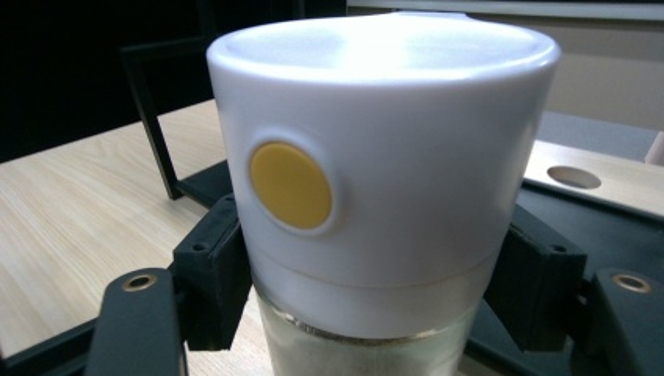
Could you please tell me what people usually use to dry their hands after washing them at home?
A towel
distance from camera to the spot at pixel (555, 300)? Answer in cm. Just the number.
6.8
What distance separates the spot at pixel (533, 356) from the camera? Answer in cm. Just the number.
16.6
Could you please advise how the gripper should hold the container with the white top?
Grip it evenly from both sides with gentle, steady pressure, and keep it upright.
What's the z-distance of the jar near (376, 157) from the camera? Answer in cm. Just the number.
4.4
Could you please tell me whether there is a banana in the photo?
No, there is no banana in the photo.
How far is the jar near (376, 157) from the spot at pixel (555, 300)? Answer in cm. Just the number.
5.3
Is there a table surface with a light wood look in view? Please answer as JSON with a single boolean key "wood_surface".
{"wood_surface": true}
